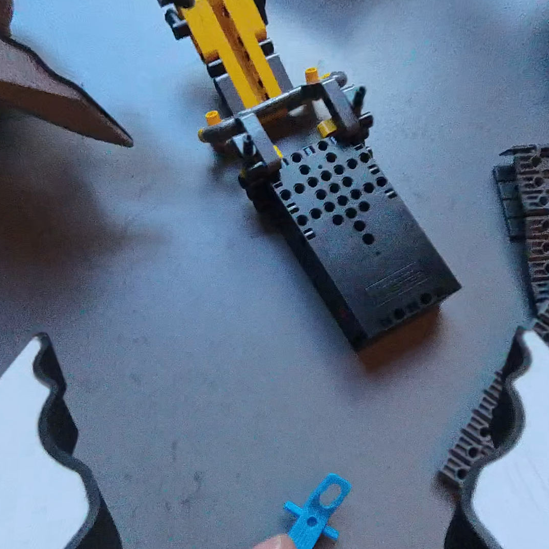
Operator: From this vantage point, how far off is the spot at pixel (258, 466)?
Robot: The spot at pixel (258, 466) sits 18.5 centimeters from the camera.
Operator: From this vantage point, how far off is the spot at pixel (26, 255)?
Robot: The spot at pixel (26, 255) sits 22.3 centimeters from the camera.
Operator: From this vantage point, how far off is the spot at pixel (209, 201)?
Robot: The spot at pixel (209, 201) sits 24.3 centimeters from the camera.
Operator: From this vantage point, how far off is the spot at pixel (167, 164)?
Robot: The spot at pixel (167, 164) sits 25.1 centimeters from the camera.
